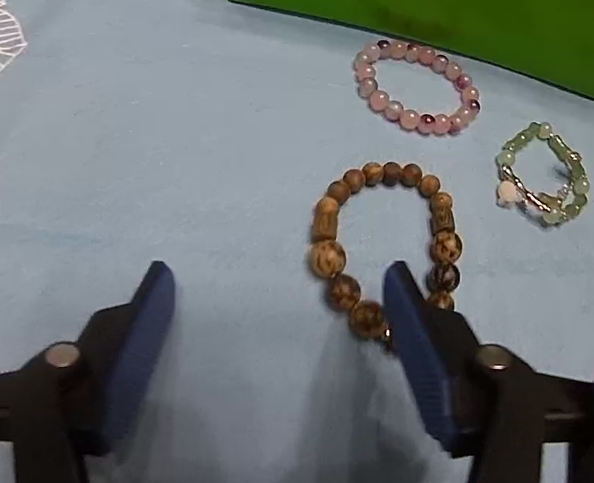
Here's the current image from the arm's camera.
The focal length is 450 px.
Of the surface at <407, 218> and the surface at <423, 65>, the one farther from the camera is the surface at <423, 65>.
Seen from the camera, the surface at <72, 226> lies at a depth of 14 centimetres.
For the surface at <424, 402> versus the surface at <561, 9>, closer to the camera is the surface at <424, 402>.
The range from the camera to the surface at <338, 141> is 17 centimetres.
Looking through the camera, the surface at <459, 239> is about 15 centimetres away.
